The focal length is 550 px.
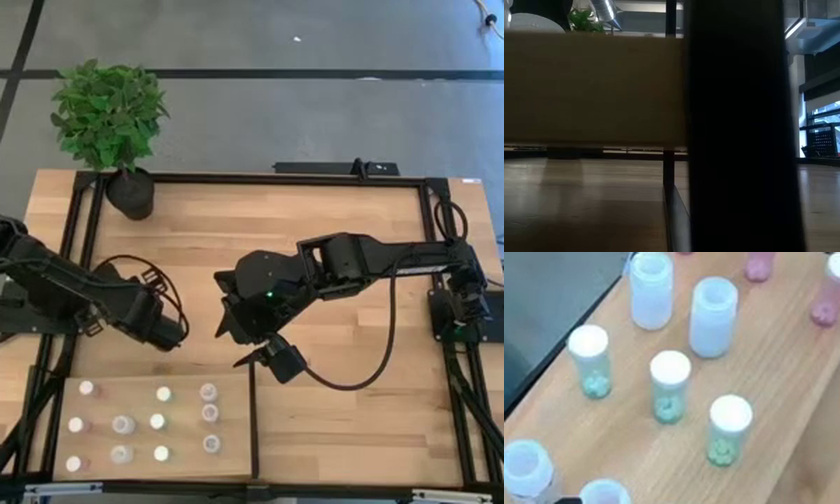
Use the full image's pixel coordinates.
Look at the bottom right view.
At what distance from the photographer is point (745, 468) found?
0.399 metres

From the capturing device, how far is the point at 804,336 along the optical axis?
0.467 metres

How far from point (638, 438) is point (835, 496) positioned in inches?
6.60

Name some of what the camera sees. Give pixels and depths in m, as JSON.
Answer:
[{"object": "shelf", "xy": [786, 397], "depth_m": 0.433}]

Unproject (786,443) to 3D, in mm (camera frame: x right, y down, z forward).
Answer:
(87, 50, 410)

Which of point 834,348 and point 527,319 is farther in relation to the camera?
point 527,319

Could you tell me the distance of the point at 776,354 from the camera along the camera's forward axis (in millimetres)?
456

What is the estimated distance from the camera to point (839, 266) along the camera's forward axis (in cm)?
42.2

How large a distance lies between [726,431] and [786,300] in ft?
0.603

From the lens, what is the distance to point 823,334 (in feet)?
1.529

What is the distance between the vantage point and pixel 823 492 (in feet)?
1.428

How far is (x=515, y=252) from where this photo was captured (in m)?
1.735

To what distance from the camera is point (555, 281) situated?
1672 millimetres

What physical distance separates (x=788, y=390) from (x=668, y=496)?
0.130m

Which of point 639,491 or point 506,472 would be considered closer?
point 506,472

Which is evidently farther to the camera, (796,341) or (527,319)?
(527,319)

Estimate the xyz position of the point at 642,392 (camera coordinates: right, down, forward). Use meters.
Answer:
(-0.023, 0.012, 0.435)

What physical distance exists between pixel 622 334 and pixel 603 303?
37 mm
